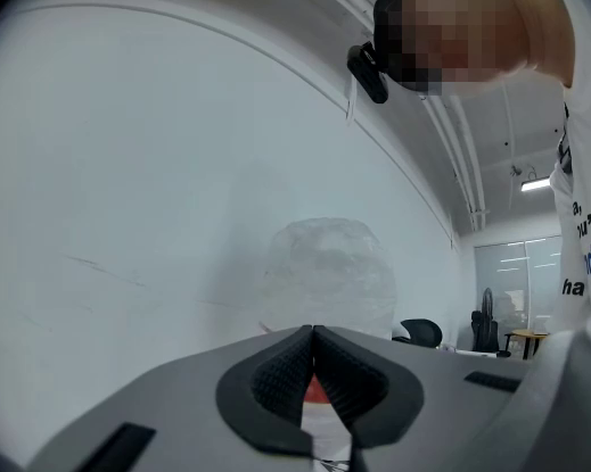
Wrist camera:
Okay, how far behind the surface at (281,191) does the surface at (343,106) sit (mm)?
Answer:
approximately 283 millimetres
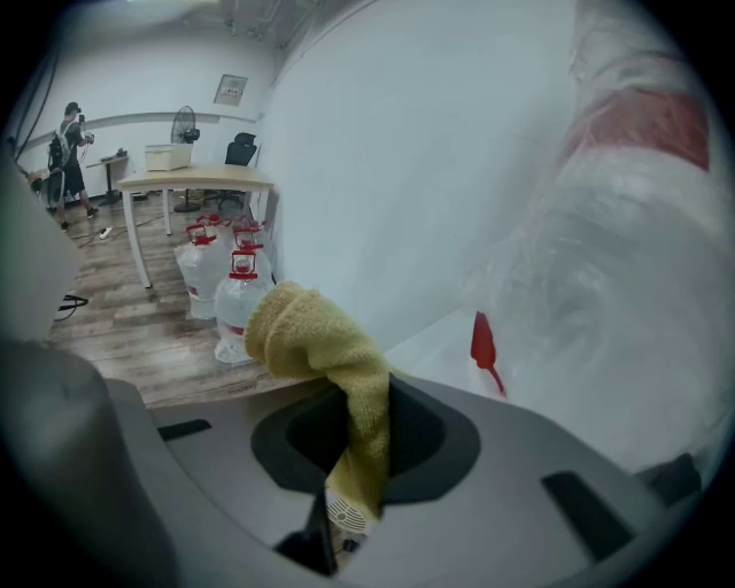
Okay, how far behind the surface at (443,268) does the surface at (348,140) sit (mm)?
Answer:
approximately 172 millimetres
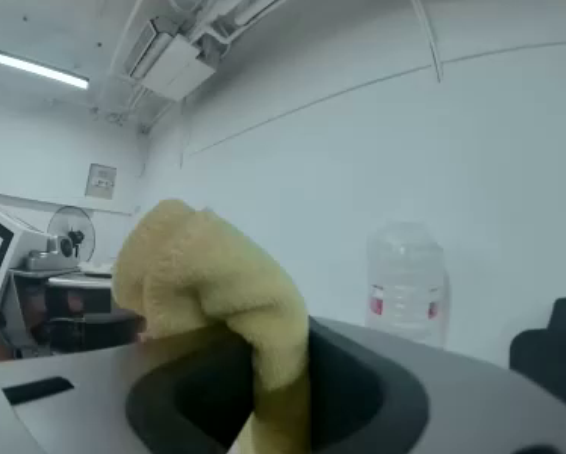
Okay, how far behind the surface at (195,183) does the surface at (155,105) sit (mm)?
Answer:
approximately 638 millimetres
